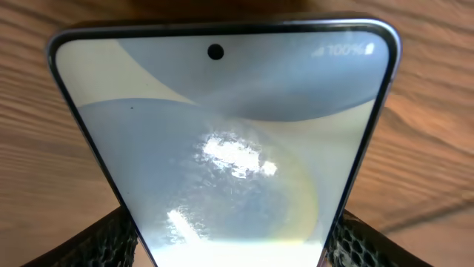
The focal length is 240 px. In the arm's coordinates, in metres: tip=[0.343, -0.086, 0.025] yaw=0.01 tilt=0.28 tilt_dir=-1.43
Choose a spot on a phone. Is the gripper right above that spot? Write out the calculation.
Phone: pixel (226, 110)
Spot straight below the gripper: (235, 219)
Error right in the image ≈ -0.002 m
Error up in the image ≈ 0.053 m
Image right, in the arm's axes = (cos(yaw), sin(yaw)) = (cos(0.01), sin(0.01)) = (1.000, 0.010)
Image up, in the arm's axes = (-sin(yaw), cos(yaw)) = (-0.010, 1.000)
Move = error right × image right + error up × image up = -0.002 × (1.000, 0.010) + 0.053 × (-0.010, 1.000) = (-0.003, 0.053) m
Goal = tip + move = (0.343, -0.086) + (-0.003, 0.053) = (0.340, -0.033) m
Distance to move = √((-0.003)² + 0.053²) = 0.053 m
Lined up (within 0.02 m)? 0.053 ≥ 0.02, so no
